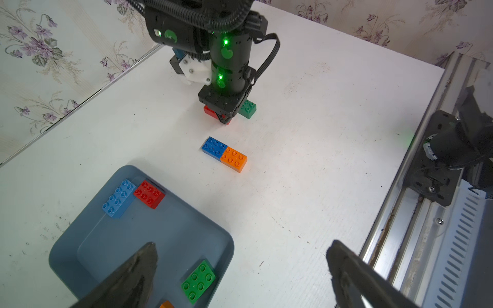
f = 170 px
1. I'm trying to figure out which is farther from the gripper's fingertips, the green brick at pixel (201, 278) or the tray at pixel (100, 241). Which is it?
The tray
2. so is the red lego brick at pixel (149, 195) more than 21 cm from the fingertips in a straight line or what? (yes/no)
Yes
